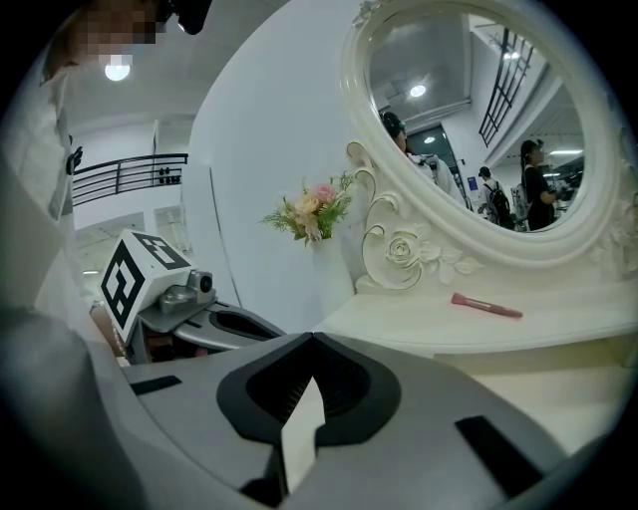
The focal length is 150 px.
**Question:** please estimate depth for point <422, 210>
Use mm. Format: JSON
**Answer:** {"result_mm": 210}

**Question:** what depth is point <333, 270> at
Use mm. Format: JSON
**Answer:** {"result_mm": 344}

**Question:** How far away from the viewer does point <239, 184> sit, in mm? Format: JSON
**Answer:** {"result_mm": 703}

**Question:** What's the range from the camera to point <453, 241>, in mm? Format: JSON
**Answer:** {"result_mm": 196}

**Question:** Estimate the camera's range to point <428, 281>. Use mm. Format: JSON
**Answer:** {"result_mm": 238}

